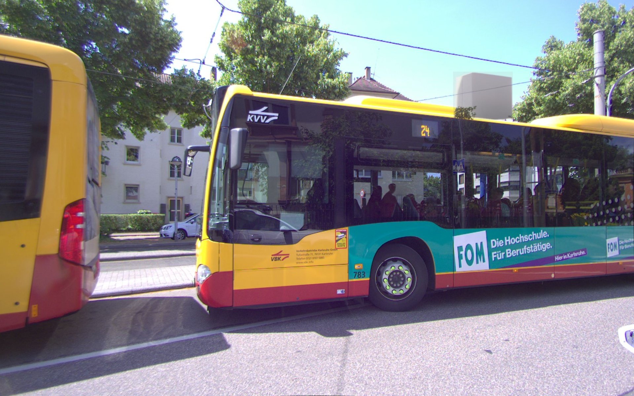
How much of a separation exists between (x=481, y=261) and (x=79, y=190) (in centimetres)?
534

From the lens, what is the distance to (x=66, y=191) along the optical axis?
127 inches

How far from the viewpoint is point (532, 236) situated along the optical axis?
5326mm

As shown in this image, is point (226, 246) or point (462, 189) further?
point (462, 189)

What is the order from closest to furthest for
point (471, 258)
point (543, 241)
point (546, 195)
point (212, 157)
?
point (212, 157)
point (471, 258)
point (543, 241)
point (546, 195)

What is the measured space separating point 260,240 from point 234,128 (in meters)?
1.28

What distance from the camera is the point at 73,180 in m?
3.28

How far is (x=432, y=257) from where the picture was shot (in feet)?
15.4

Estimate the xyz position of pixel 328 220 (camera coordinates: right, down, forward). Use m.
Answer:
(0.11, 0.25, 4.16)

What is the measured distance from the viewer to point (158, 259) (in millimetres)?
9625

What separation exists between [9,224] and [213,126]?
2077 mm

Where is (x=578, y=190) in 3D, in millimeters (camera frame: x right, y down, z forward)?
(5594, -204, 7018)

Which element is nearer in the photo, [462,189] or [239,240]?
[239,240]

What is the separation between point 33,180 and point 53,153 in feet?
1.04

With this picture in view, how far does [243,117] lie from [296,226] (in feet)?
4.71

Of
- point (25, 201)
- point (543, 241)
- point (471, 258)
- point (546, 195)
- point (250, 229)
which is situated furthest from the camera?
point (546, 195)

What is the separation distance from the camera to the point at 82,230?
3.54m

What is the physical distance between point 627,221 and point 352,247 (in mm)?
5653

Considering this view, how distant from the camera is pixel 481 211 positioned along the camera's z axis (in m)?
5.57

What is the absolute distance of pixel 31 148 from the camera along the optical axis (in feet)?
10.1

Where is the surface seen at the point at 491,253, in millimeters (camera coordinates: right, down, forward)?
(2691, 792, 5074)

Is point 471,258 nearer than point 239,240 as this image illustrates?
No

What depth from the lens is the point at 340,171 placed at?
4.33 m
